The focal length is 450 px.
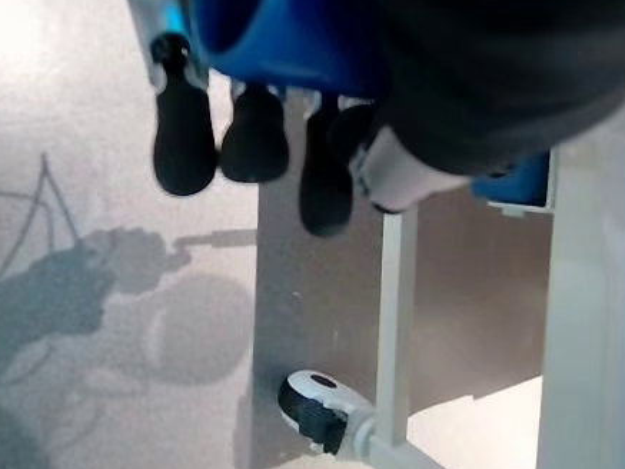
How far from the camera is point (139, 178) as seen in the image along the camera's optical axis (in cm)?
55.4

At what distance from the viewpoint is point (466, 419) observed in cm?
97.4

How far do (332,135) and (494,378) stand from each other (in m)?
1.037

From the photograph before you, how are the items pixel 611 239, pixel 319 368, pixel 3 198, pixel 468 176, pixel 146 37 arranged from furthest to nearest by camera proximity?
pixel 319 368, pixel 3 198, pixel 611 239, pixel 146 37, pixel 468 176

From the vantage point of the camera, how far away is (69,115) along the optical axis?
510mm

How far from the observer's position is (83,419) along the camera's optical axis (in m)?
0.540

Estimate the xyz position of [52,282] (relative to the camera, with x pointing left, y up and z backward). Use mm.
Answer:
(297, -55, -512)

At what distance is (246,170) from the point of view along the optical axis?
0.133m

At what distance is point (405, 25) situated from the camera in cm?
6.3

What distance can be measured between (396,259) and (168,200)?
11.78 inches

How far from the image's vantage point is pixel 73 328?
1.727 ft

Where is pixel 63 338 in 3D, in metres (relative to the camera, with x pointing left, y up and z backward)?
(0.290, -0.121, -0.522)

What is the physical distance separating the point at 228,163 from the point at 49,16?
49.7 cm

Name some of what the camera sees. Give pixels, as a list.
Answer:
- bed castor (318, 405)

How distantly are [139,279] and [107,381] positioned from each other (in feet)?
0.424

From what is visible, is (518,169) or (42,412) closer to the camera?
(518,169)

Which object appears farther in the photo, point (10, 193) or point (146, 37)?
point (10, 193)

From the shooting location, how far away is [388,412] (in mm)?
560
